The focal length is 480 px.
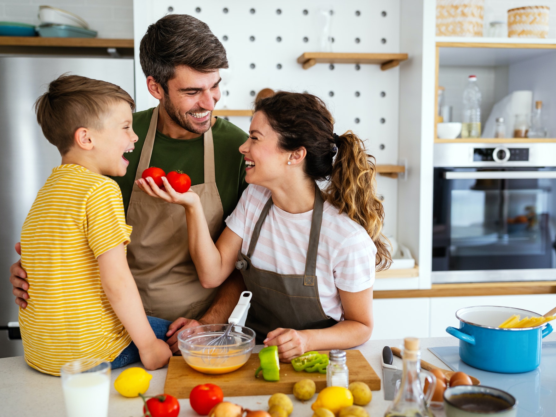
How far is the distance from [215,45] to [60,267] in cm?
81

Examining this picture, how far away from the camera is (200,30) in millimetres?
1503

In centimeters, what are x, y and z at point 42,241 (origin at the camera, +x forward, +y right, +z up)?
(110, -54, -7)

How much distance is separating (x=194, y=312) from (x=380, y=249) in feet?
2.09

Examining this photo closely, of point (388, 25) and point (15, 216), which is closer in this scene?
point (15, 216)

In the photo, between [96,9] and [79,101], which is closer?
[79,101]

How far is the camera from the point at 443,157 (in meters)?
2.68

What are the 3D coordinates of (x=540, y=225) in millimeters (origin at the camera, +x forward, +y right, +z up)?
(2744, 1485, -98)

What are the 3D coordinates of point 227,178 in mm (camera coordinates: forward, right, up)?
(1650, -172, 101)

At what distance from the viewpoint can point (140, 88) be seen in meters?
2.48

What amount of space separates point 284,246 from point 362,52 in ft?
6.63

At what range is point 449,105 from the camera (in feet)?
10.1

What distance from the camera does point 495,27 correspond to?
2.83m

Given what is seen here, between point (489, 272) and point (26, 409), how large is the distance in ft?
7.98

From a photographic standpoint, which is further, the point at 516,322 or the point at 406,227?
the point at 406,227

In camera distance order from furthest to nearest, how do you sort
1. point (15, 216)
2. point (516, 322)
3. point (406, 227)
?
point (406, 227), point (15, 216), point (516, 322)

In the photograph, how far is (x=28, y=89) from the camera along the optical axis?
92.9 inches

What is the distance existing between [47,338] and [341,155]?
944 mm

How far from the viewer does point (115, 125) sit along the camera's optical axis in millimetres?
1257

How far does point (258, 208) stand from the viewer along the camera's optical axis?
1551 mm

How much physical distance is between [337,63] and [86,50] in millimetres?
1572

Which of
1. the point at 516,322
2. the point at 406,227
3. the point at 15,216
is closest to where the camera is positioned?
the point at 516,322

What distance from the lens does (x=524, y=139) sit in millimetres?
2674
